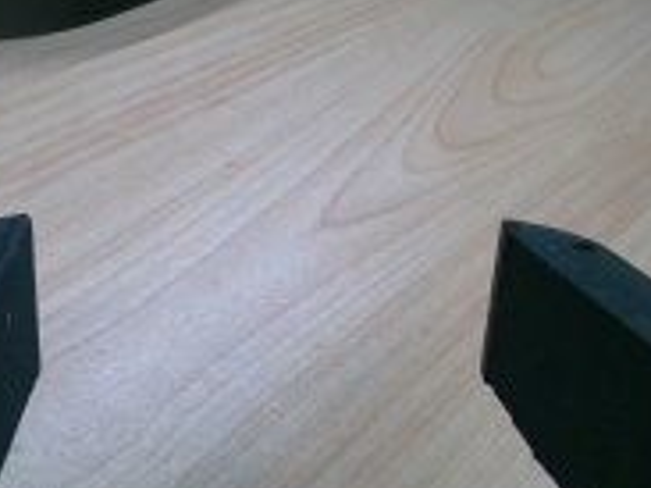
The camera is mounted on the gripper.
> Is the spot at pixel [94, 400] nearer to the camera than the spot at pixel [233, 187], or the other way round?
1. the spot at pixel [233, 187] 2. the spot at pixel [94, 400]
2
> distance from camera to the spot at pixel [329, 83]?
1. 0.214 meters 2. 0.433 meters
1
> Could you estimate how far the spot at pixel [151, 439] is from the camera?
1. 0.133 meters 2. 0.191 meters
1
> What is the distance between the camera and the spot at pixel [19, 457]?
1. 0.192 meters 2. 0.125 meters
2
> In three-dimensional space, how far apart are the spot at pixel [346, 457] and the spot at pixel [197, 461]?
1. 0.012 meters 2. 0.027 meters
2
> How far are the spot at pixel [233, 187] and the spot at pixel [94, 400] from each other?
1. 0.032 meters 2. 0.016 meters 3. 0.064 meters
3
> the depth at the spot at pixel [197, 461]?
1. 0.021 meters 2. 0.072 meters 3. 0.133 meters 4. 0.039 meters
3
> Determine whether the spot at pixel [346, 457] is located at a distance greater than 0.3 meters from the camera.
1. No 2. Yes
1
